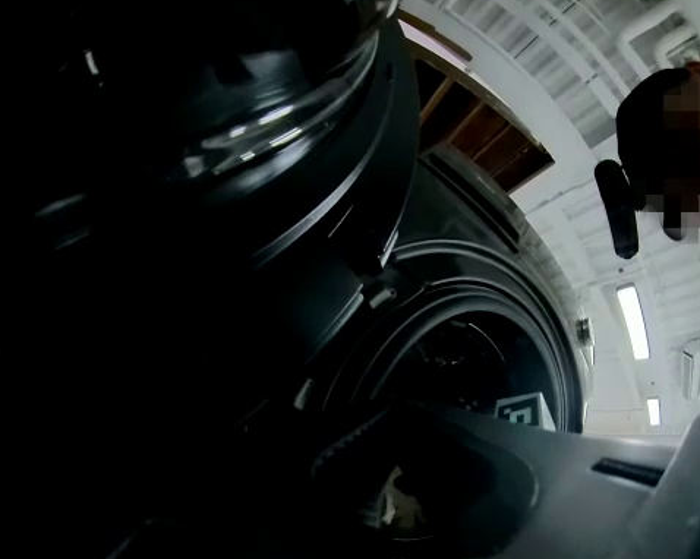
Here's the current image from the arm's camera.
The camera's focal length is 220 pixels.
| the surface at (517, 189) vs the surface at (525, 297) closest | the surface at (525, 297) |
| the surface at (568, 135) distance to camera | 0.92 m |
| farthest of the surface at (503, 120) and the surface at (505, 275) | the surface at (503, 120) |
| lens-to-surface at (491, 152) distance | 1.42 m |
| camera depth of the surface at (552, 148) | 1.06 m |
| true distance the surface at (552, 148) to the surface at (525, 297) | 1.73 m |
